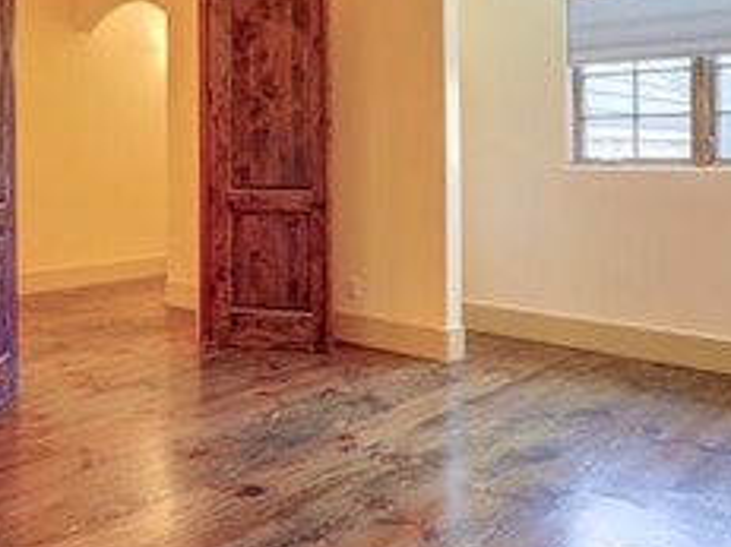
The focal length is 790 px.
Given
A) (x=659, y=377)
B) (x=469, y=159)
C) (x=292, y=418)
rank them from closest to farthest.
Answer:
(x=292, y=418) → (x=659, y=377) → (x=469, y=159)

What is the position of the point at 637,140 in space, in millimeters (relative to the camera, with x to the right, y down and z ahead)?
(1540, -836, 5096)

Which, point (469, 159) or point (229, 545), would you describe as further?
point (469, 159)

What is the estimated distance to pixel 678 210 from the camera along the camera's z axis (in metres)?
4.93

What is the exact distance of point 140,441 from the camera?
3266 millimetres

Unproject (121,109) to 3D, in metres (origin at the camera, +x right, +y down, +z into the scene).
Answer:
(-2.32, -1.56, 7.05)

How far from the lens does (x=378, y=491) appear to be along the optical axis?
2.98 metres

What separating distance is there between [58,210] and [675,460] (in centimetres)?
505

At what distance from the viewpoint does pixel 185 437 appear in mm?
3341

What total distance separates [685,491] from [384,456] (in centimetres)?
102

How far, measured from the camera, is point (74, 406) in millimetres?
3632

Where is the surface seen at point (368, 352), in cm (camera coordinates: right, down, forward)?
(-4, 43, 488)

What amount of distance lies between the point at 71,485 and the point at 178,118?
11.9 feet

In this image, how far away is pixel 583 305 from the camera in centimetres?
530

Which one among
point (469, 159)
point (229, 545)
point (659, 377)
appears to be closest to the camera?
point (229, 545)

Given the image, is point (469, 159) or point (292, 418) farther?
point (469, 159)

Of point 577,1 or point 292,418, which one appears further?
point 577,1

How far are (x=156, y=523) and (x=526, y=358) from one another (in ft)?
9.37

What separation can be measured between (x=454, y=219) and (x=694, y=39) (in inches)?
65.1

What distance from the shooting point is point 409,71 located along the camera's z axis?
463cm

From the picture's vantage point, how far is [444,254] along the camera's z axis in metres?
4.68

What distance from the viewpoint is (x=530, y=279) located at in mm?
5472

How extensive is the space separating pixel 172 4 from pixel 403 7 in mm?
2016
